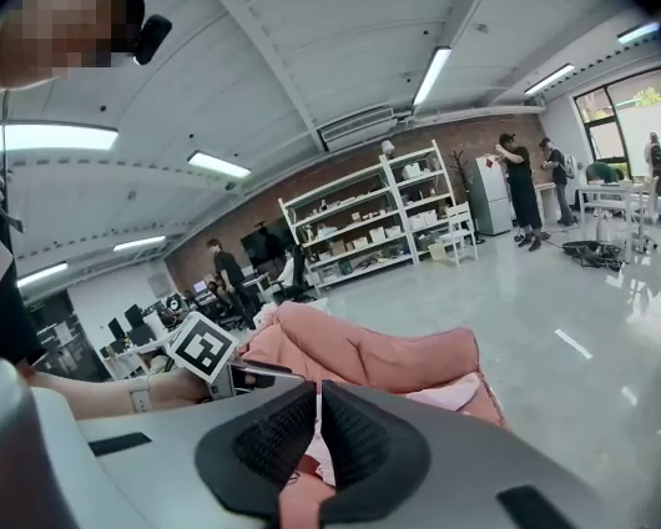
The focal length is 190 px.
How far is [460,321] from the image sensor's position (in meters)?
1.595

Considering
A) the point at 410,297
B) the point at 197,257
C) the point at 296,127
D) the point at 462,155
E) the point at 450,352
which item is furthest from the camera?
the point at 197,257

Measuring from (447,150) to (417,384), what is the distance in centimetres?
485.4

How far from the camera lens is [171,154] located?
1972 millimetres

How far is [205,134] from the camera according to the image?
203.0cm

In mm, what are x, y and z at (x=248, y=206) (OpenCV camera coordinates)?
(-1975, -1460, 4333)

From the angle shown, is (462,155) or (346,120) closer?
(346,120)

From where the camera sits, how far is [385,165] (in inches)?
128.23

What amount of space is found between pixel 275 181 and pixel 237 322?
3.416 meters

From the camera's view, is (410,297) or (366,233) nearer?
(410,297)

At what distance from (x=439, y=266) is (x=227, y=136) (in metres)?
3.953

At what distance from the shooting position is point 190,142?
6.590ft

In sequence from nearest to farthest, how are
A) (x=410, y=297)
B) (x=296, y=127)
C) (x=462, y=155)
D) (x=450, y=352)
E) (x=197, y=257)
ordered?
(x=450, y=352), (x=410, y=297), (x=296, y=127), (x=462, y=155), (x=197, y=257)

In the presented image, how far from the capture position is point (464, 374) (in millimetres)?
515

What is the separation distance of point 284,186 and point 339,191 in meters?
1.265

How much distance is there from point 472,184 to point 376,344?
4.567 m

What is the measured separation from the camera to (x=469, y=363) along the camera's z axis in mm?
529

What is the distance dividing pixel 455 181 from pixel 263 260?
4768 mm

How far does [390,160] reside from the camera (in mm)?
3255

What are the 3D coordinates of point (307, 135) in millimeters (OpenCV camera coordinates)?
(-397, -2440, 3228)

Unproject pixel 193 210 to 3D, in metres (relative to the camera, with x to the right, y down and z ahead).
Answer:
(-3.268, -1.405, 3.892)

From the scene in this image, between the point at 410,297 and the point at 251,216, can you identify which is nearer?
the point at 410,297

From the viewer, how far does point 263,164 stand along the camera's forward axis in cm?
360.1
